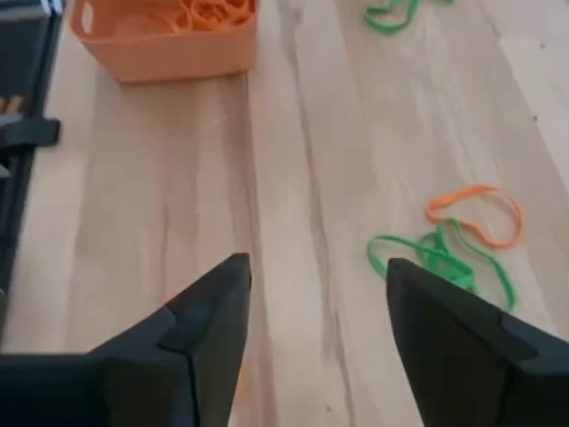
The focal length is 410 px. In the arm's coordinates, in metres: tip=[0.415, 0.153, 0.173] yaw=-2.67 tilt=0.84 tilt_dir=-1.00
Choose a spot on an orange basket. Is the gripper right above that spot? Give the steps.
Orange basket: pixel (145, 52)
Going straight down, the gripper lands at: (328, 354)
Offset right in the image ≈ -0.136 m
Offset up in the image ≈ 0.223 m
Image right, in the arm's axes = (cos(yaw), sin(yaw)) = (cos(-2.67), sin(-2.67)) = (-0.891, -0.454)
Image up, in the arm's axes = (-sin(yaw), cos(yaw)) = (0.454, -0.891)
Move = offset right × image right + offset up × image up = -0.136 × (-0.891, -0.454) + 0.223 × (0.454, -0.891) = (0.222, -0.137) m
Goal = tip + move = (0.415, 0.153) + (0.222, -0.137) = (0.637, 0.016) m
Length of the move = √(0.222² + (-0.137)²) = 0.261 m
Lined up (within 0.02 m)? 0.261 ≥ 0.02, so no
